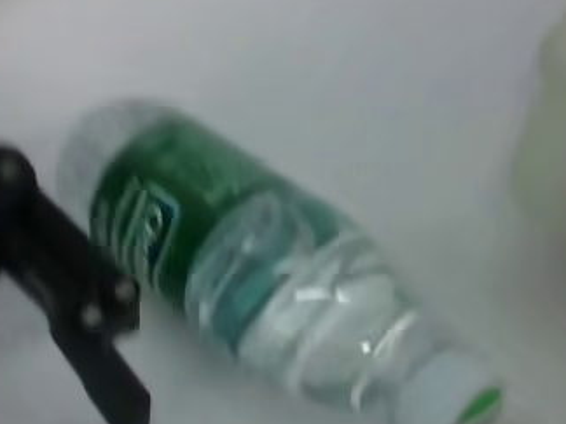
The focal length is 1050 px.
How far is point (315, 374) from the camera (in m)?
0.317
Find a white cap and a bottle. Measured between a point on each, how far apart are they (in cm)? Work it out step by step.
White cap: at (453, 396), depth ≈ 29.3 cm
Bottle: at (269, 271), depth ≈ 31.7 cm
Offset across the image ≈ 6.3 cm
Depth offset = 31.7 - 29.3 = 2.4 cm
Distance = √(offset across the image² + depth offset²) = √(6.3² + 2.4²) = 6.7 cm
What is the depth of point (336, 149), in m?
0.424
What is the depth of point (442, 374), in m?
0.296
